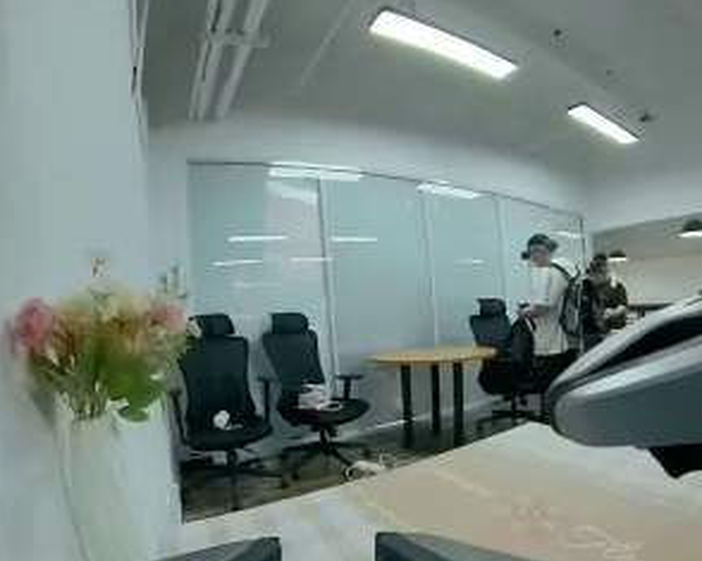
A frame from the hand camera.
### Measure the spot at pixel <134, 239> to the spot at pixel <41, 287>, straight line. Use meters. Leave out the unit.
1.162

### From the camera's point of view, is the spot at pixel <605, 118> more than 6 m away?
nope

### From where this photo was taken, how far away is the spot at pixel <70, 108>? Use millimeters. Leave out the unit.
458

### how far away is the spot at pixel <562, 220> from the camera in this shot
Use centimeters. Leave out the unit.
462.3

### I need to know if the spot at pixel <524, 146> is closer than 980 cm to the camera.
yep

